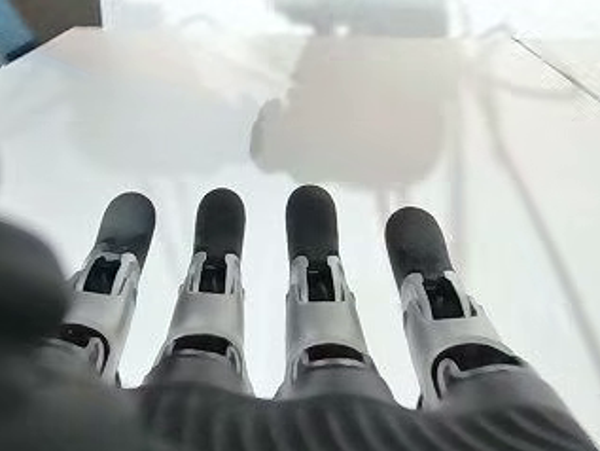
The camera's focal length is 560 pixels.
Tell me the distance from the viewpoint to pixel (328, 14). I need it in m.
0.582m

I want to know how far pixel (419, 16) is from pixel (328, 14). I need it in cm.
9.0cm

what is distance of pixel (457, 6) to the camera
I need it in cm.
58.3cm

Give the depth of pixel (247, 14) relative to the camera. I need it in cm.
57.8cm

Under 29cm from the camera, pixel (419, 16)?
no

